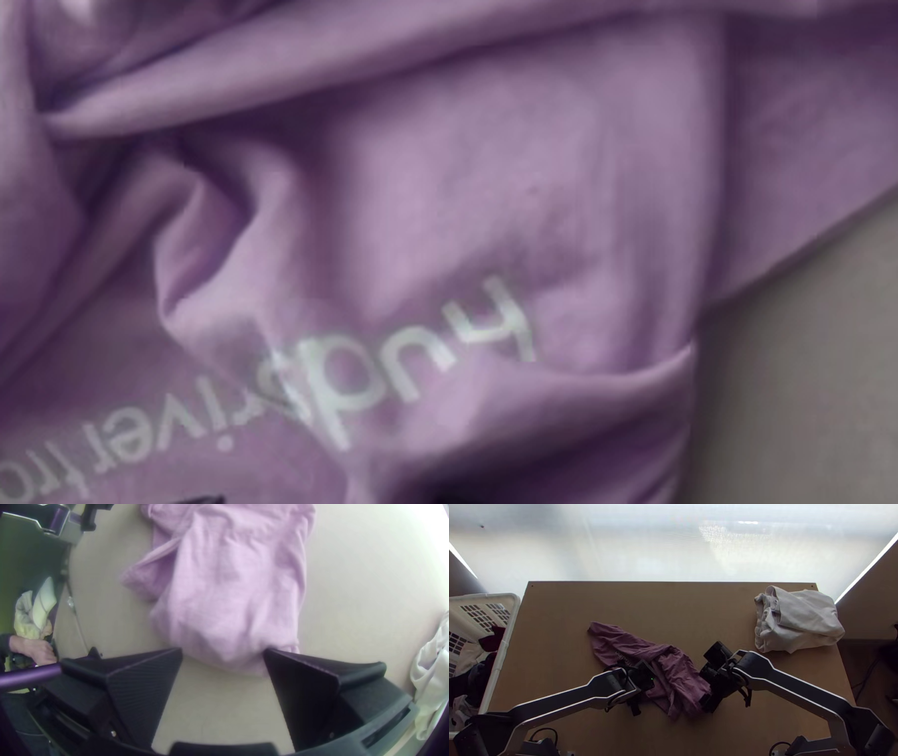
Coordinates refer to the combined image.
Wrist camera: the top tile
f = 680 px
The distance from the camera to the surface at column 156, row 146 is 12.2 cm.
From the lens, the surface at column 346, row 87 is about 12.0 cm away.
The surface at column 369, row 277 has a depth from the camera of 11.1 cm.
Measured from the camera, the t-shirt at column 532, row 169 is 10.8 cm away.
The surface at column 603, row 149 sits 10.8 cm from the camera.
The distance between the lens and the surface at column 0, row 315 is 11.9 cm.
